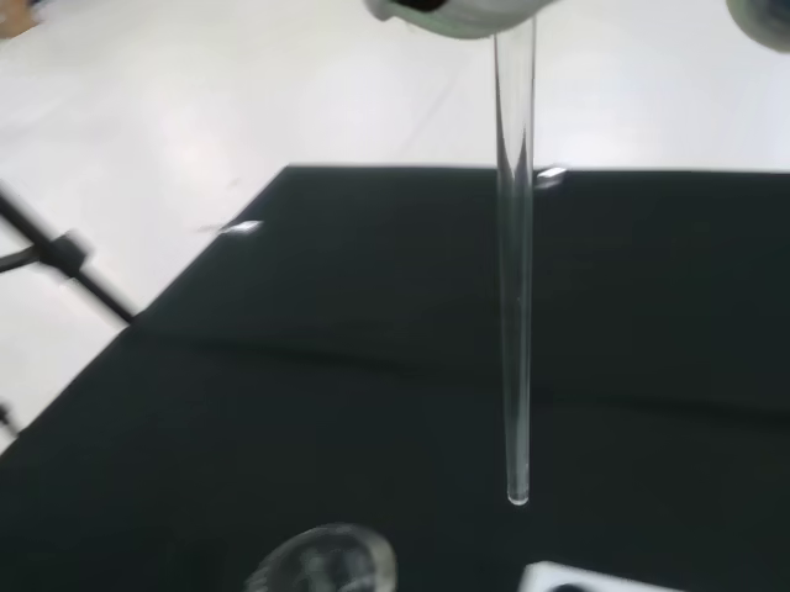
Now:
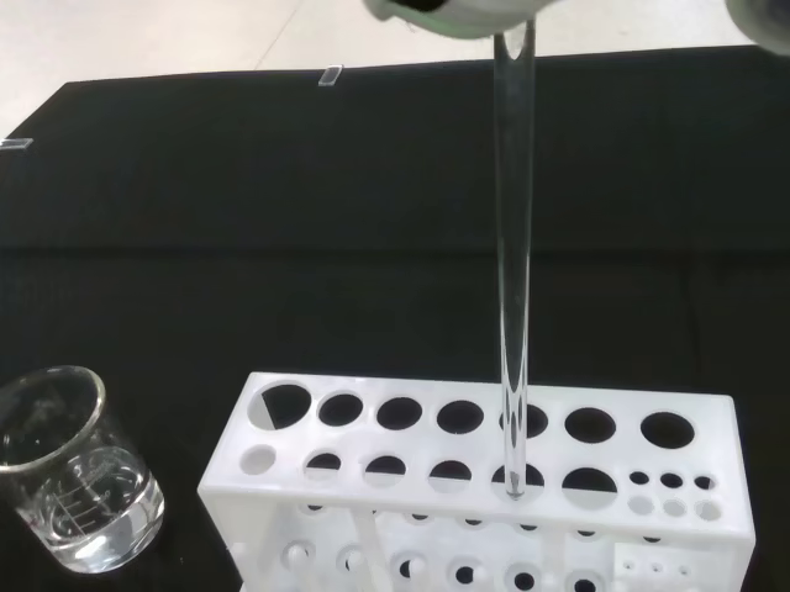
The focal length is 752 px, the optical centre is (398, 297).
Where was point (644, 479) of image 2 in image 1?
out of view
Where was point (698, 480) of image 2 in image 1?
out of view
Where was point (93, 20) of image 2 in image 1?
[269, 74]
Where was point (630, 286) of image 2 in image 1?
out of view
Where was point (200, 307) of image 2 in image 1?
[442, 434]
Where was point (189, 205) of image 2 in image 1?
[419, 313]
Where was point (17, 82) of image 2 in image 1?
[199, 130]
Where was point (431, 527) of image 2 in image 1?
out of view
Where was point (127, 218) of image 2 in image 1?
[359, 322]
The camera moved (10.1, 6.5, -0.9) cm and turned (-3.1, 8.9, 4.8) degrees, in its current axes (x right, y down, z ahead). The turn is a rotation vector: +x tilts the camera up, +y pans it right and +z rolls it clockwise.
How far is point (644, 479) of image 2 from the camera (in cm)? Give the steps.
In image 1: out of view, so can't triangulate
Depth by eye ≈ 30.7 cm
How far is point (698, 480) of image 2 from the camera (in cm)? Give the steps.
In image 1: out of view, so can't triangulate
Depth by eye ≈ 30.4 cm
